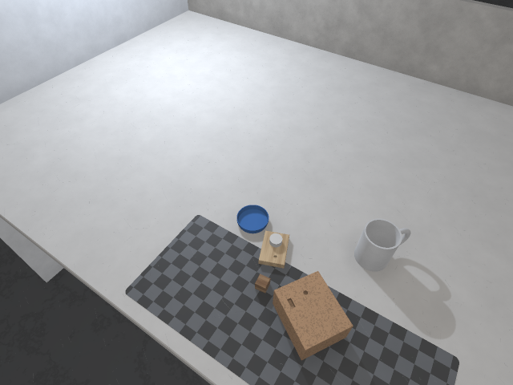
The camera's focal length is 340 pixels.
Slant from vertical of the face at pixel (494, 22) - 0°
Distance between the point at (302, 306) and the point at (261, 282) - 9.3 cm
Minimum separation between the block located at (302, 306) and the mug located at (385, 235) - 10.2 cm
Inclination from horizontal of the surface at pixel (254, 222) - 0°
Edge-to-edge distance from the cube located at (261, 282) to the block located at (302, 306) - 2.2 cm
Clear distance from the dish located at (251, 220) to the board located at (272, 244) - 0.8 cm
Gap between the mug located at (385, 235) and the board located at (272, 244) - 13.2 cm
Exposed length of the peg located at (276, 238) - 1.2 cm
